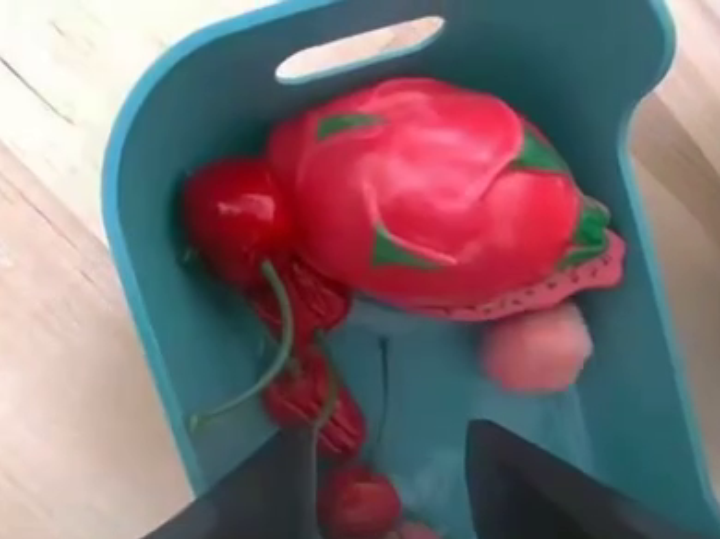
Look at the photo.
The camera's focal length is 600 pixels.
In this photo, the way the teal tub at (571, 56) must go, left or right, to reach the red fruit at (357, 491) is left.
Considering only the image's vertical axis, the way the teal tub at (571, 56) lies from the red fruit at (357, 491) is up.
